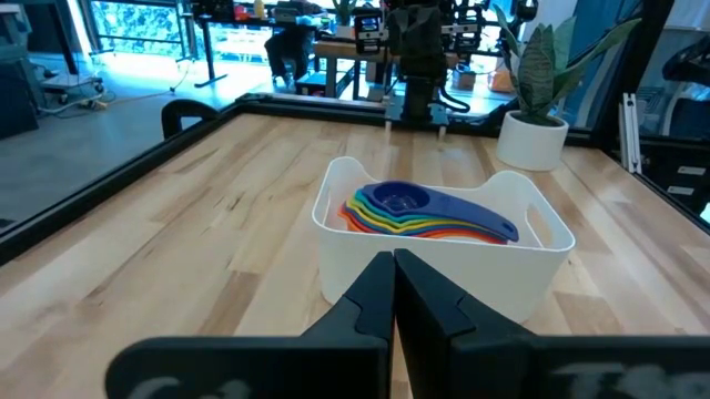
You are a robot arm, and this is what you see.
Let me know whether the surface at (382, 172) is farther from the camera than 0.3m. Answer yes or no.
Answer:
yes
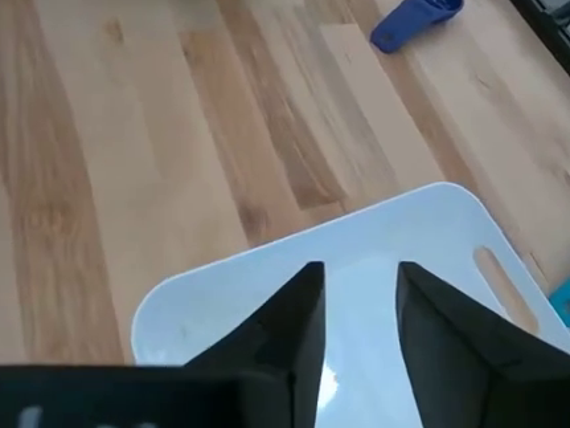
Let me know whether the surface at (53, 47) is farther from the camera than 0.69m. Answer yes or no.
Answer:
no
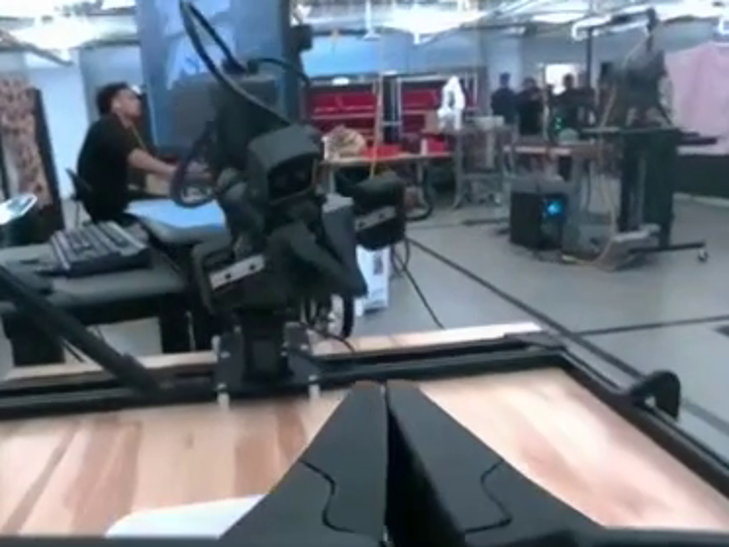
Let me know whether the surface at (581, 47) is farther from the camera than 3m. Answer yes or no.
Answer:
yes
